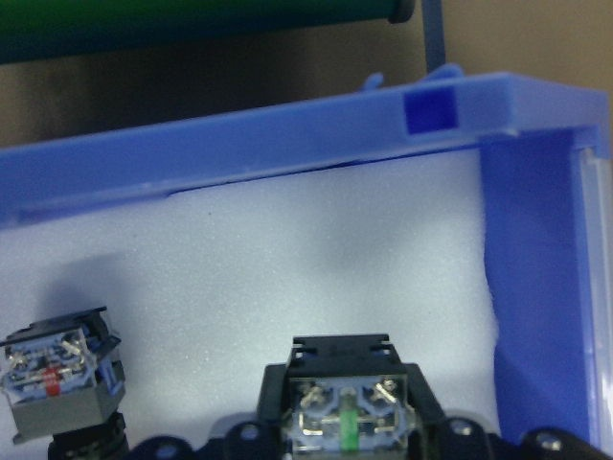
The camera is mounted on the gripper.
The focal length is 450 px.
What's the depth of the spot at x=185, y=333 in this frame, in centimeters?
Approx. 20.5 cm
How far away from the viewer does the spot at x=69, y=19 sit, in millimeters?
Approx. 144 mm
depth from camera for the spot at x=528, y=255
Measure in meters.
Approx. 0.192 m
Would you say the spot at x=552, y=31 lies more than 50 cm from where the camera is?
No
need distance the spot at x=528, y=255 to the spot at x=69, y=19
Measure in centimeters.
Approx. 19.5 cm
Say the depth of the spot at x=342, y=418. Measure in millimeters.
Approx. 133 mm
